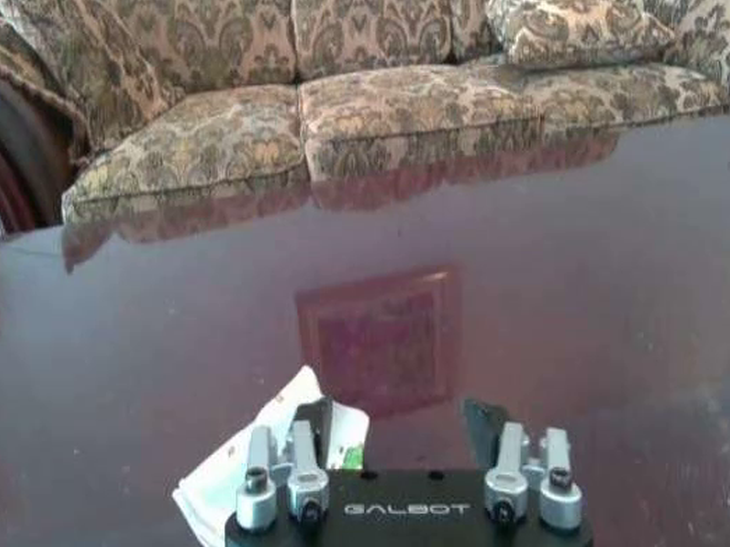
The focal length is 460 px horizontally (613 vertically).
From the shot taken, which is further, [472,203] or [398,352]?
[472,203]

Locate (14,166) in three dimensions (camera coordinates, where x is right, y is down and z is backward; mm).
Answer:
(-725, -166, -935)

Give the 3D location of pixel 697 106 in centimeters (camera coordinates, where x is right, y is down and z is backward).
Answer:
(80.9, -30.5, -108.2)

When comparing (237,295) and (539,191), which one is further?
(539,191)

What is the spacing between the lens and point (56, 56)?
986 millimetres

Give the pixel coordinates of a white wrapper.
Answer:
(221,482)

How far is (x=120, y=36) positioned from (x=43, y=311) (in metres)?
0.90

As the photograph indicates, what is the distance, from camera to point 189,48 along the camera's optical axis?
139.7 cm

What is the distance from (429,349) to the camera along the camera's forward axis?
14.60 inches

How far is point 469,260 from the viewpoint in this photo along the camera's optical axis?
0.47 metres

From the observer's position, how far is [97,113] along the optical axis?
3.395 feet

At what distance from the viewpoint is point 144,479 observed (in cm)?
29.6

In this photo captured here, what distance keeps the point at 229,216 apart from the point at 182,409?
0.29m

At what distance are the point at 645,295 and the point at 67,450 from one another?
0.47 metres

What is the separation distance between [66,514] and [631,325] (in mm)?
422

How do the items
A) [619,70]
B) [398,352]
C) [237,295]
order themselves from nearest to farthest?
1. [398,352]
2. [237,295]
3. [619,70]

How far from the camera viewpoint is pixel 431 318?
40.0 centimetres

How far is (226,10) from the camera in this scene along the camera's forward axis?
140.1 cm
